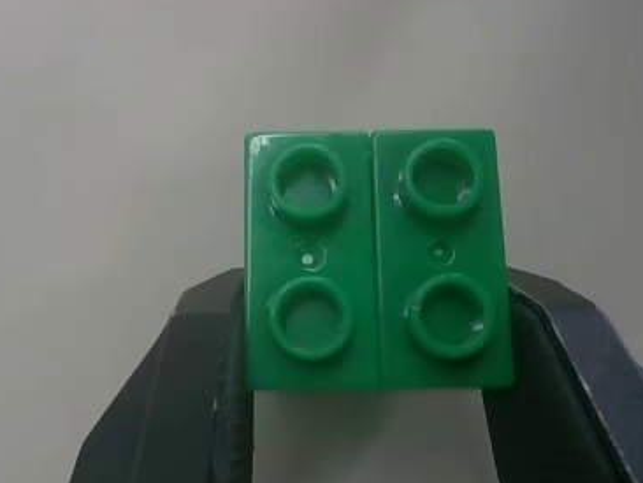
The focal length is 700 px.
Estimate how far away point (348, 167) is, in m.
0.09
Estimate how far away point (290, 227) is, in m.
0.09
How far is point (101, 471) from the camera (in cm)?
6.3
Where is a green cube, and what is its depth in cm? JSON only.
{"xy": [311, 252], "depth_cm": 8.6}
